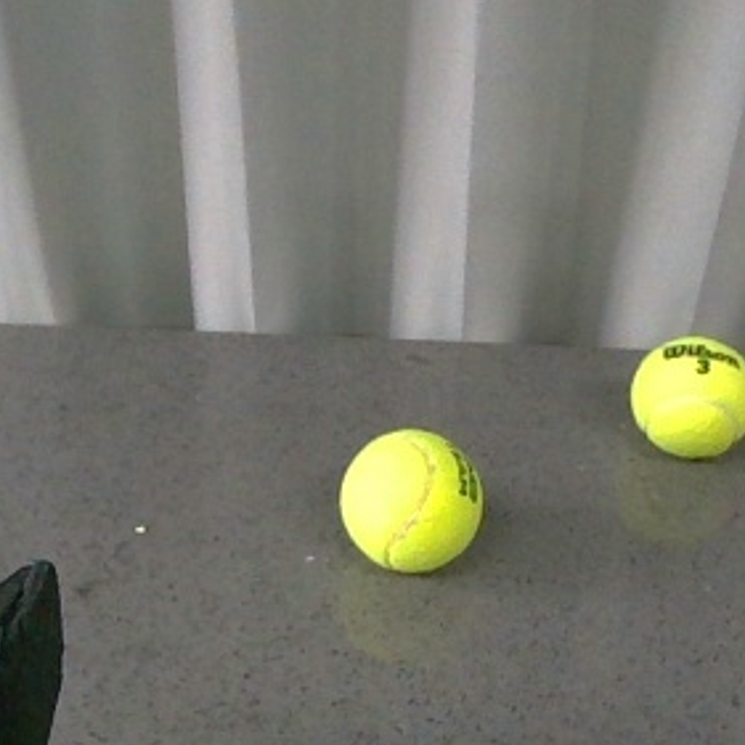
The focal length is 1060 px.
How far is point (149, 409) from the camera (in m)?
0.622
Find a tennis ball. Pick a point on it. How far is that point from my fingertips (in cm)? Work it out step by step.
Where the fingertips would meet: pixel (481, 610), depth ≈ 10.2 cm
Tennis ball: pixel (409, 497), depth ≈ 47.8 cm
Forward = object depth - fingertip depth = 47.8 - 10.2 = 37.6 cm
Right of the fingertips ≈ 0.1 cm
Down from the fingertips ≈ 2.8 cm
Total distance = √(forward² + right² + down²) = √(37.6² + 0.1² + 2.8²) = 37.7 cm
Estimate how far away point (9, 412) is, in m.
0.611
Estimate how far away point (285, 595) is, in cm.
49.3
